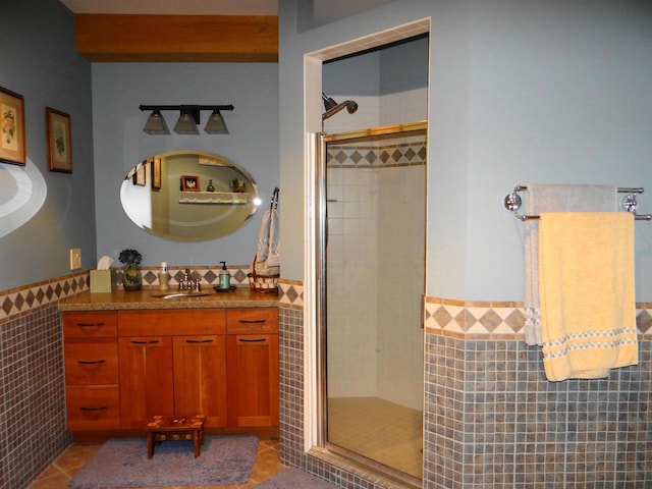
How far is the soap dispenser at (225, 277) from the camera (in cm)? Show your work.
Opposite edges: (224, 261), (225, 290)
True span ≈ 19.5 cm
Span in pixels = √((225 − 224)² + (290 − 261)²) = 29 px
Focal length ≈ 500 px
Distance from the camera = focal length × true span / span in pixels = 500 × 19.5 / 29 = 336.2 cm
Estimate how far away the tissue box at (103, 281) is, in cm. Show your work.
Opposite edges: (89, 281), (115, 281)
True span ≈ 17.0 cm
Span in pixels = 115 − 89 = 26 px
Distance from the camera = focal length × true span / span in pixels = 500 × 17.0 / 26 = 326.9 cm
